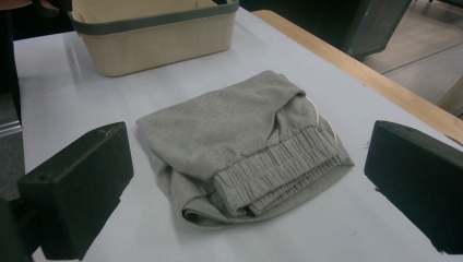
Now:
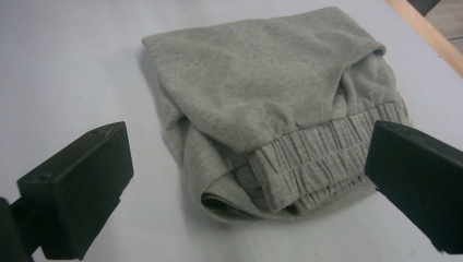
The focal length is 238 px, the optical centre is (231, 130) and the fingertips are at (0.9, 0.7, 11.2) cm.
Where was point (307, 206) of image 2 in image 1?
[258, 208]
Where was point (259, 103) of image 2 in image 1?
[217, 146]
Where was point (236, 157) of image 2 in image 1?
[208, 186]
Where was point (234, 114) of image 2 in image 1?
[199, 156]
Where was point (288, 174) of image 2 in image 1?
[240, 187]
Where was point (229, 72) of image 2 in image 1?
[195, 130]
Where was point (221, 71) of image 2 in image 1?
[189, 131]
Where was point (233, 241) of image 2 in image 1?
[213, 244]
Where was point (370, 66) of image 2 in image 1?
[296, 105]
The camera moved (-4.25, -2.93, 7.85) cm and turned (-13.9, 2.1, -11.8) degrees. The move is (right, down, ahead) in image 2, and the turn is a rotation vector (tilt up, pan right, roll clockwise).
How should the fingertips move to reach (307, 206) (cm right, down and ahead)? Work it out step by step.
Same point in image 1: (258, 208)
Lens distortion: small
Without the rotation = (258, 208) rotated by (13.9, -2.1, 11.8) degrees = (238, 151)
Parallax in x = 238 - 307 = -69 px
Pixels from centre = 238 - 231 = 7 px
Depth = (focal length * move right - pixels from centre * move ahead) / parallax = (238 * (-4.25) - 7 * 7.85) / (-69) = (-1011.5 - 54.95) / (-69) = -1066.45 / (-69) = 15.5 cm
Right of the camera = (x - centre x) * depth / focal length = (307 - 231) * 15.5 / 238 = 4.9 cm
Down from the camera = (y - centre y) * depth / focal length = (206 - 130) * 15.5 / 238 = 4.9 cm
From the fingertips = (right, down, depth) - fingertips = (4.9, 4.9, 15.5) - (0.9, 0.7, 11.2) = (4.0, 4.2, 4.3) cm
If I closed now, would that point be between the fingertips? no
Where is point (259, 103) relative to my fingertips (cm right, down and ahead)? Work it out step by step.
Same point in image 1: (217, 146)
Lens distortion: small
Without the rotation = (217, 146) rotated by (13.9, -2.1, 11.8) degrees = (211, 84)
Parallax in x = 211 - 259 = -48 px
Pixels from centre = 211 - 231 = -20 px
Depth = (focal length * move right - pixels from centre * move ahead) / parallax = (238 * (-4.25) - (-20) * 7.85) / (-48) = (-1011.5 - (-157)) / (-48) = -854.5 / (-48) = 17.8 cm
Right of the camera = (x - centre x) * depth / focal length = (259 - 231) * 17.8 / 238 = 2.1 cm
Down from the camera = (y - centre y) * depth / focal length = (103 - 130) * 17.8 / 238 = -2.0 cm
From the fingertips = (right, down, depth) - fingertips = (2.1, -2.0, 17.8) - (0.9, 0.7, 11.2) = (1.2, -2.7, 6.6) cm
If I closed now, would that point be between the fingertips? no
